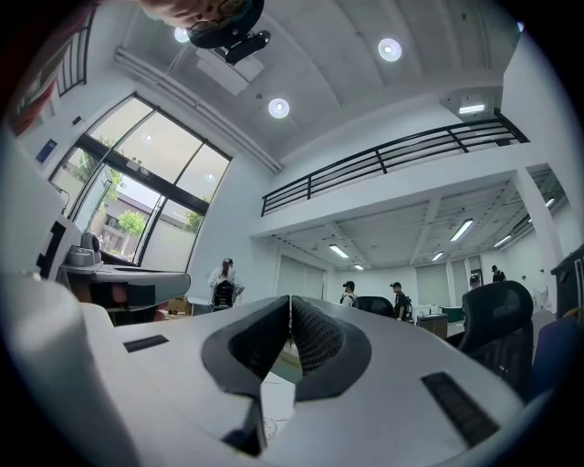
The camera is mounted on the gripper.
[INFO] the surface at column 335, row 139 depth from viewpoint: 300.0 cm.
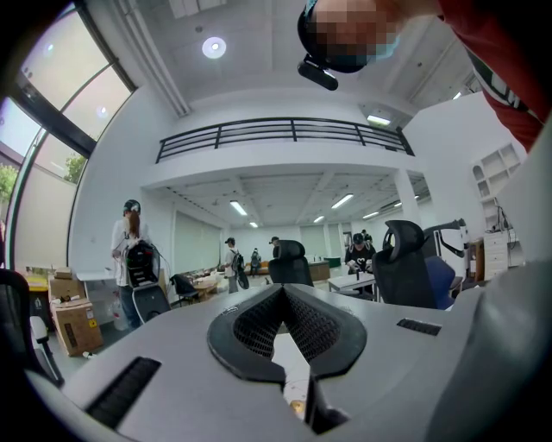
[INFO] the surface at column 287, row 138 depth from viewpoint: 217.8 cm.
